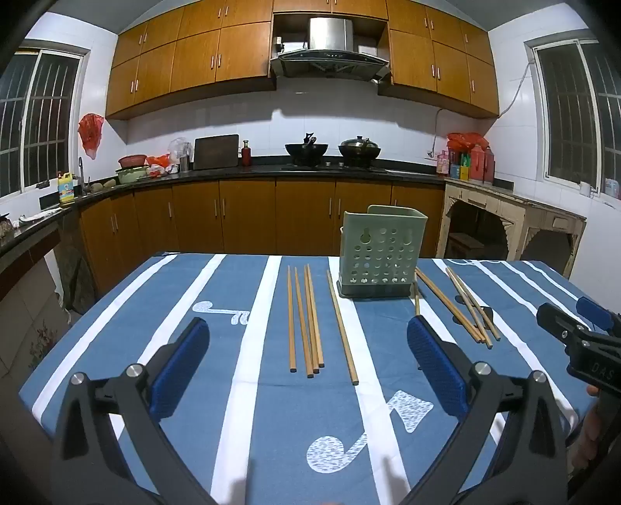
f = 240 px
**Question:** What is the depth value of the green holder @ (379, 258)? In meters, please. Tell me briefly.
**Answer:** I'd estimate 0.37 m.

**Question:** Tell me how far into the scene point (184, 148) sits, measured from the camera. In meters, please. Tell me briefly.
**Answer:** Point (184, 148) sits about 1.81 m away.

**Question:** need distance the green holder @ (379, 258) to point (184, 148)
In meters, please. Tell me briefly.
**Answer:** 2.14 m

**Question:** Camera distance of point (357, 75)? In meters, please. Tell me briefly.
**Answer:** That's 1.57 m.

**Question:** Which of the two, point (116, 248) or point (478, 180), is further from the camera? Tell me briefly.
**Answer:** I'd go with point (478, 180).

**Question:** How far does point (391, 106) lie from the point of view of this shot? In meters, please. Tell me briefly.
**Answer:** About 1.76 m from the camera.

